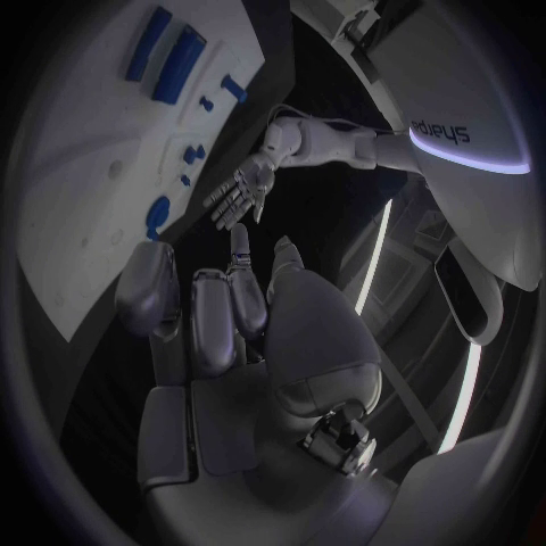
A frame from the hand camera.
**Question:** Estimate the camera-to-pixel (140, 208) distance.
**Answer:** 7.3 in.

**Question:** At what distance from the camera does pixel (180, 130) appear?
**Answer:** 6.5 in.

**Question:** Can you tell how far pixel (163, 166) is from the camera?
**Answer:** 7.2 in.

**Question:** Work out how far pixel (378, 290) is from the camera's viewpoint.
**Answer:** 87.7 in.

